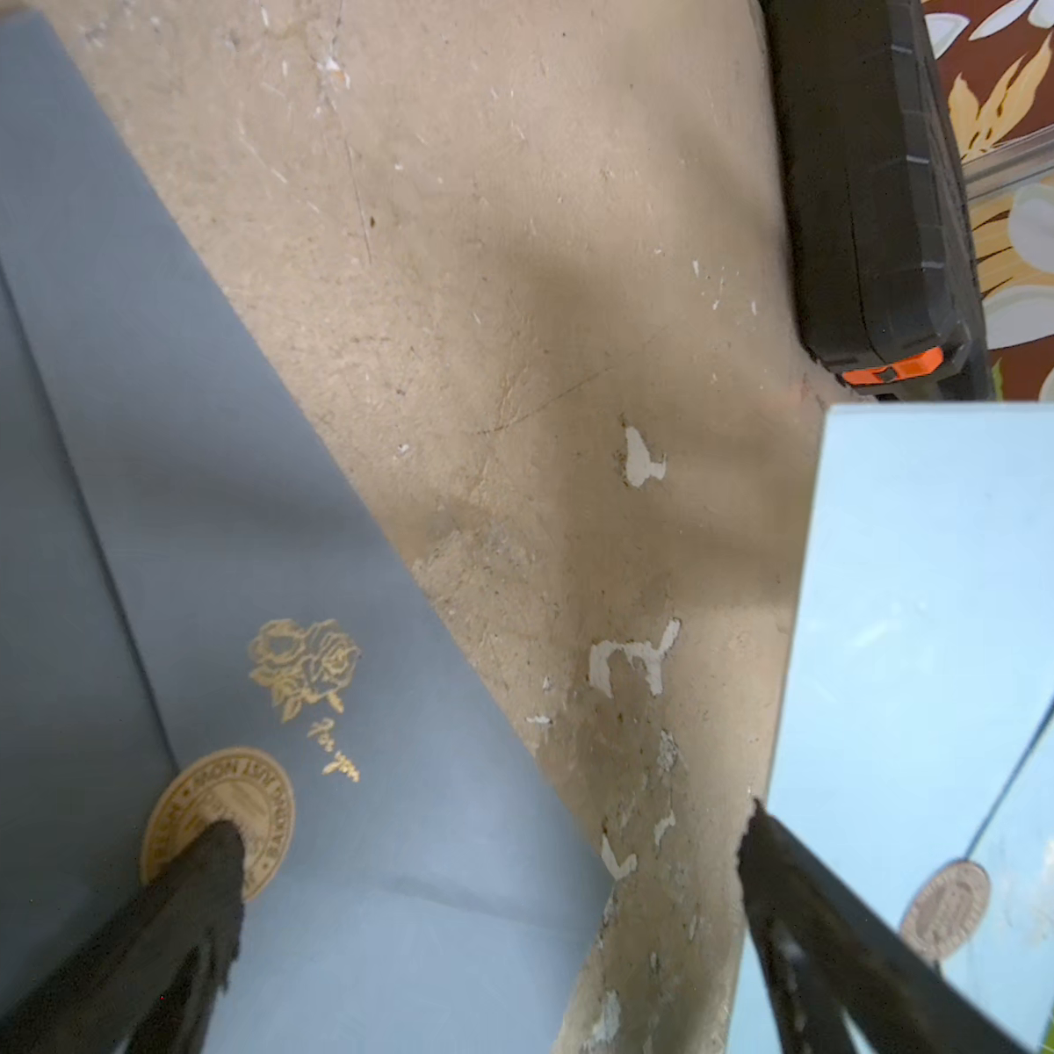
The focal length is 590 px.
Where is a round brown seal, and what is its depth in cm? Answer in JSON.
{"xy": [949, 909], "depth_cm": 13.6}
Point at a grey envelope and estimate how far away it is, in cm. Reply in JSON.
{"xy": [6, 488], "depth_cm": 8.5}
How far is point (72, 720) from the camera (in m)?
0.09
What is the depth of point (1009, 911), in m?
0.14
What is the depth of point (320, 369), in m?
0.12
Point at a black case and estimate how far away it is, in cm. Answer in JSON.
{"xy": [872, 173], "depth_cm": 34.6}
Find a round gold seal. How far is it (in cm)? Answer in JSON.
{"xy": [234, 784], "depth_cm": 10.3}
